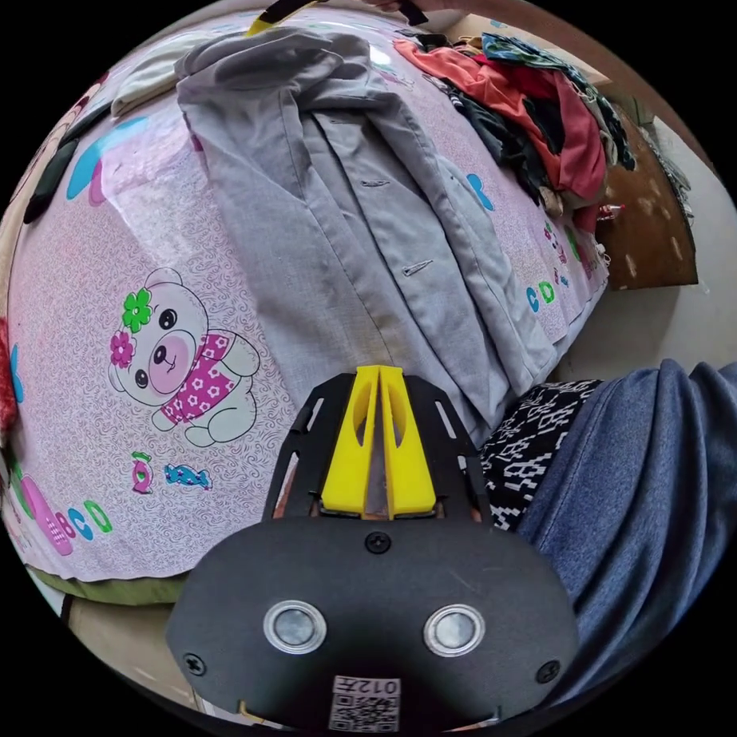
The actual distance between the spot at pixel [524, 284] and the spot at pixel [438, 312] is close to 0.20 m.
From the viewpoint of this photo, the spot at pixel [438, 312] is 0.17 m away.
When the spot at pixel [443, 315] and the spot at pixel [524, 284] are compared by camera distance, the farther is the spot at pixel [524, 284].
From the viewpoint of this photo, the spot at pixel [255, 189] is 0.12 m away.
Measured from the camera, the spot at pixel [181, 439] is 0.12 m away.
